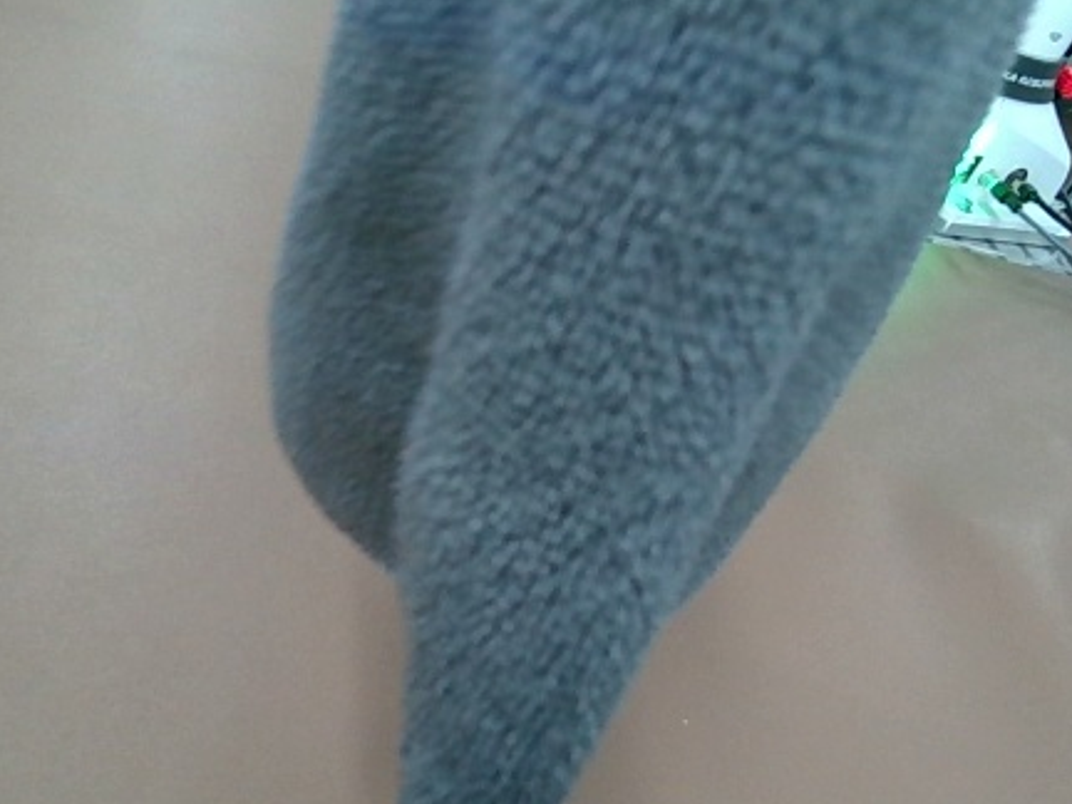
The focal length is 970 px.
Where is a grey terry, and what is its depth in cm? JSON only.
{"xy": [584, 435], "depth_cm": 9.7}
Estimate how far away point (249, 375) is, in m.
0.485
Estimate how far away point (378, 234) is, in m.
0.120
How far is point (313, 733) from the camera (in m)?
0.363
